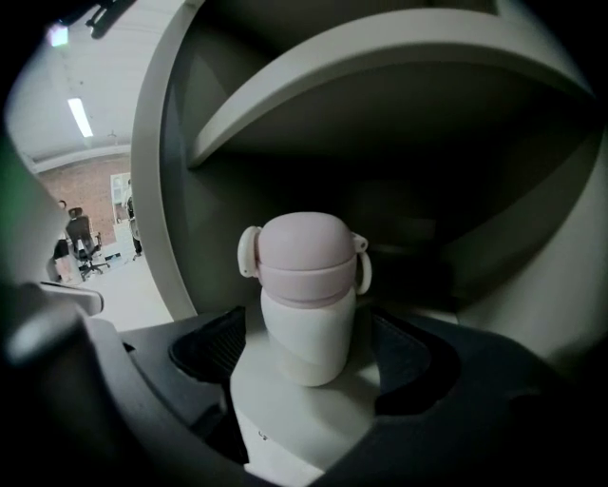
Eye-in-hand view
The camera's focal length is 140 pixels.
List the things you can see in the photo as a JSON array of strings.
["bottle with a pink lid", "gripper jaws", "shelf unit", "office chair", "ceiling light"]

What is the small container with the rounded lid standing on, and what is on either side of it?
It is standing on a pale shelf surface, with a dark gripper jaw on either side.

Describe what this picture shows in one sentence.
A wide-angle view from a gripper shows a small bottle with a pink lid and white body between dark gripper jaws, in front of a pale shelf unit, with an office area visible on the left.

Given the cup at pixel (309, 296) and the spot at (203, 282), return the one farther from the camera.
the spot at (203, 282)

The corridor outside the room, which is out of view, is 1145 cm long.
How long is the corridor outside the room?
The corridor is 1145 cm long.

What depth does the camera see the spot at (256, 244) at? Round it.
4 inches

